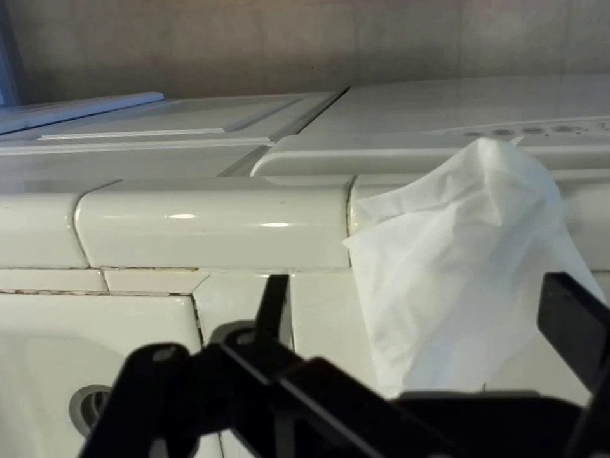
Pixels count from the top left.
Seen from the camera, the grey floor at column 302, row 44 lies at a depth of 109.5cm.
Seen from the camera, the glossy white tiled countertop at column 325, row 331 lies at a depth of 27.0cm.
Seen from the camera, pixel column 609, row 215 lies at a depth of 21.2cm.
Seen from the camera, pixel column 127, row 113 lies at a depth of 75.2cm.
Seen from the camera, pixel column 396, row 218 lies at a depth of 20.5cm.
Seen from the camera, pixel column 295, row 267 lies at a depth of 25.6cm.
